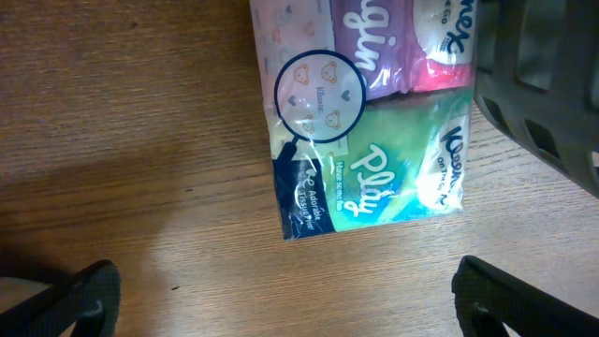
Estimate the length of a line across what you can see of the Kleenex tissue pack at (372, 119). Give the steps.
Actual span ≈ 6.5 cm
Edge pixels: (267, 119), (469, 119)
Span in pixels = 469 - 267 = 202 px
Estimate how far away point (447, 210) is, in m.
0.114
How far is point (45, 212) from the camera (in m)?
0.161
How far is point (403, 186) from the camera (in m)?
0.105
